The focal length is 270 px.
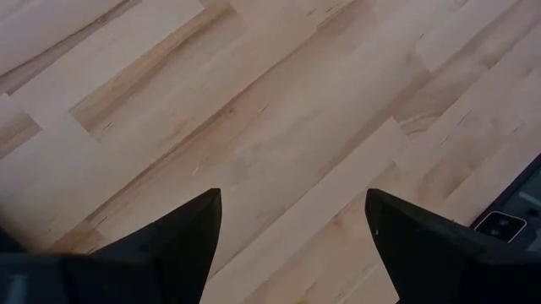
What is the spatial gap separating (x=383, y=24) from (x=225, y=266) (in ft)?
1.142

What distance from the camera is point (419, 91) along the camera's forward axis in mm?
352

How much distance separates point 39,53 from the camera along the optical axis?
26.4 cm

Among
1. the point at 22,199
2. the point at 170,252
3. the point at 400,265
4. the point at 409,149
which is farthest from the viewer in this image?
the point at 409,149

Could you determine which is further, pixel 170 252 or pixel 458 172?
pixel 458 172

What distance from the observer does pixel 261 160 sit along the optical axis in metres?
0.314

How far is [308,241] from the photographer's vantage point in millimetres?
330

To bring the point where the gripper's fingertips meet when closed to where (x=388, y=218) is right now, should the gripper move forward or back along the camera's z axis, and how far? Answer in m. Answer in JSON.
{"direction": "back", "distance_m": 0.020}

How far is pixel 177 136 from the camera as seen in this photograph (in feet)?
0.964

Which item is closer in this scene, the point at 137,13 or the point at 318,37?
the point at 137,13

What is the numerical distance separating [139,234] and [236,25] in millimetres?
284

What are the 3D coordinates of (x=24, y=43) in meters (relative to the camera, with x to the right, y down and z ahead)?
(-0.238, -0.107, 0.261)

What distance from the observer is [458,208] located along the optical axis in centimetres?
37.3

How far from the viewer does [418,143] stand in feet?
1.164

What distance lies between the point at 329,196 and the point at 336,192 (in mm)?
10

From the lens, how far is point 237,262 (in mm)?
313

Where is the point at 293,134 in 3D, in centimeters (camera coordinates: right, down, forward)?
(2.5, -2.4, 32.0)

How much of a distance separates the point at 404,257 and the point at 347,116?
10.51 inches

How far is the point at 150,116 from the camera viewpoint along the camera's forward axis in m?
0.288

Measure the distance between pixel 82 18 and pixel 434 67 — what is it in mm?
412

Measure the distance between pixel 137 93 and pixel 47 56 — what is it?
8.8 centimetres

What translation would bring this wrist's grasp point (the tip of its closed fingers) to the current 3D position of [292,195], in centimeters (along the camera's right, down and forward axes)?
(1.3, 2.9, 21.4)

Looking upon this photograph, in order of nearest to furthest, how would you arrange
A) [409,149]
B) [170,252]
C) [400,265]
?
[170,252]
[400,265]
[409,149]

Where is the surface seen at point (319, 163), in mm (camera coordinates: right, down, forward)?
(56, 10, 328)

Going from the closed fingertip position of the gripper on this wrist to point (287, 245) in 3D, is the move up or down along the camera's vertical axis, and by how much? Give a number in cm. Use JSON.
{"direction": "down", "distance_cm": 8.8}

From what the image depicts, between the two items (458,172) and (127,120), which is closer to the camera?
(127,120)

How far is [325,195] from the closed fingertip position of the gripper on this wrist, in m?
0.230
